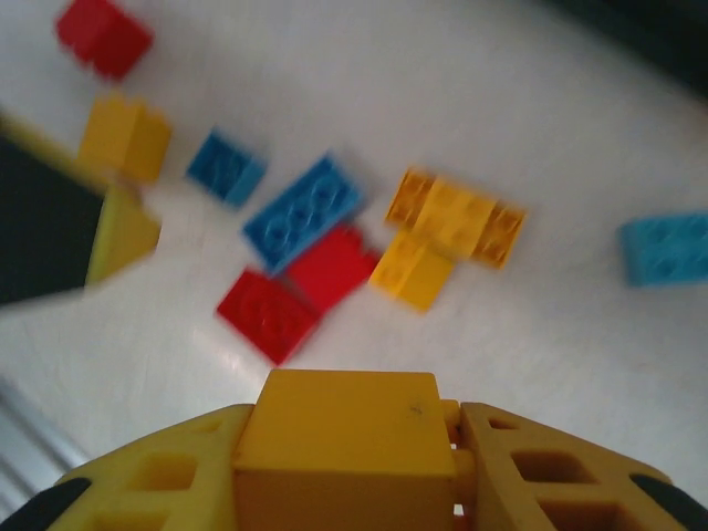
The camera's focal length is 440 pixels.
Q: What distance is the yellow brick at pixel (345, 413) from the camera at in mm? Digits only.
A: 81
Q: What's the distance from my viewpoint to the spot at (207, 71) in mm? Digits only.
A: 269
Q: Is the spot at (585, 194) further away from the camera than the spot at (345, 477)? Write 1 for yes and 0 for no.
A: 1
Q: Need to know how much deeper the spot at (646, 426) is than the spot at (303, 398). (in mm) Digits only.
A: 122
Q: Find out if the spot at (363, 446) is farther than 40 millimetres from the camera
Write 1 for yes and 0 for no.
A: 1
